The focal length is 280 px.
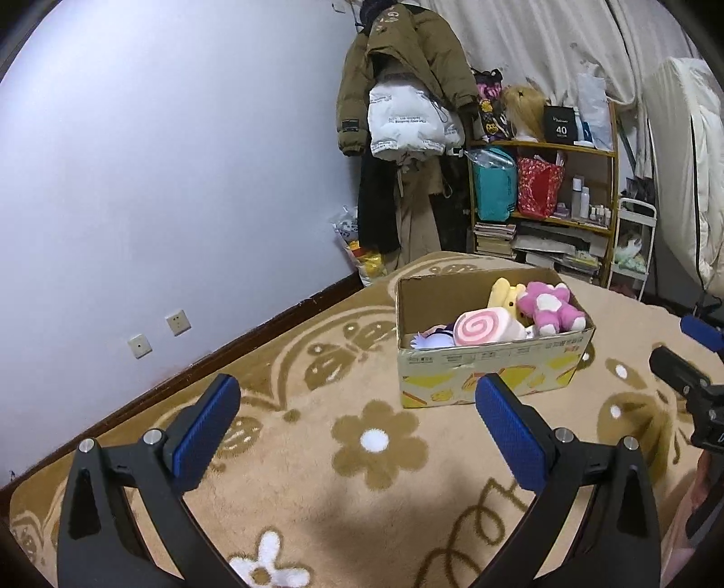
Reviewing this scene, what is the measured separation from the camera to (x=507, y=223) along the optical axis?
3.686 ft

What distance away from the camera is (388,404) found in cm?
34.6

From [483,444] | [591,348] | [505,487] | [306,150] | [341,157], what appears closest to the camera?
[505,487]

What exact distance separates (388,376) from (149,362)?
1.089 meters

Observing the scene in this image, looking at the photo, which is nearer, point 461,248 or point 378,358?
point 378,358

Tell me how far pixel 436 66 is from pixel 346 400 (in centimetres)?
116.5

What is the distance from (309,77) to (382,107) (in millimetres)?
528

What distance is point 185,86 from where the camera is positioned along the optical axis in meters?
0.709

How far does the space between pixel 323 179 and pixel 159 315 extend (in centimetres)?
98.4

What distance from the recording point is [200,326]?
106.9 cm

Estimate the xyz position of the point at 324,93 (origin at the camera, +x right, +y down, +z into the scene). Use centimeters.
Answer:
(-17.2, -102.3, 113.6)

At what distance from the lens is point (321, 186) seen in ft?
4.263

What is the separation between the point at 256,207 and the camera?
1.113 meters

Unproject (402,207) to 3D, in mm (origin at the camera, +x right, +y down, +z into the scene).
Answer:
(203, -409, 1245)

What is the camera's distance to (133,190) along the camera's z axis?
731 mm

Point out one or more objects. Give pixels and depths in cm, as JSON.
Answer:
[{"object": "cardboard box", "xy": [493, 362], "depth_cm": 27.4}, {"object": "pink plush toy", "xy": [550, 308], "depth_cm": 27.8}]

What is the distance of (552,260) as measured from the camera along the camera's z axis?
1044 mm

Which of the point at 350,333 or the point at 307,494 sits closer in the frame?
the point at 307,494
